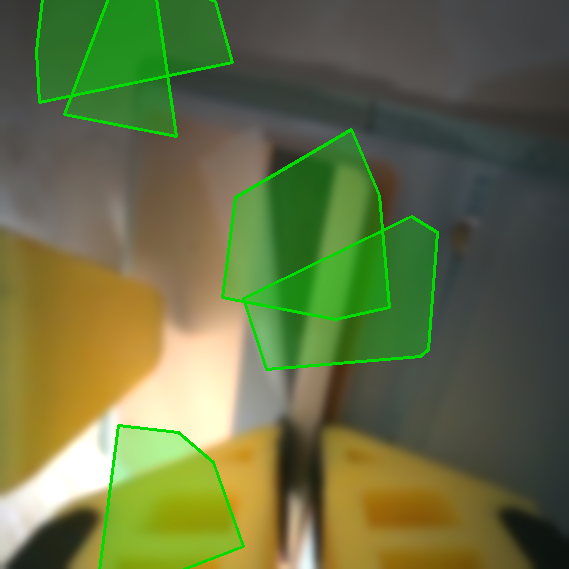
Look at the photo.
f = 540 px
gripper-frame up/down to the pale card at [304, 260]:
up: 3.2 centimeters
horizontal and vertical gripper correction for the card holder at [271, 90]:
left: 0.6 centimeters; up: 5.5 centimeters
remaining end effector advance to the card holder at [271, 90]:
4.0 centimeters
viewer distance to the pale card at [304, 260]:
9.0 centimeters
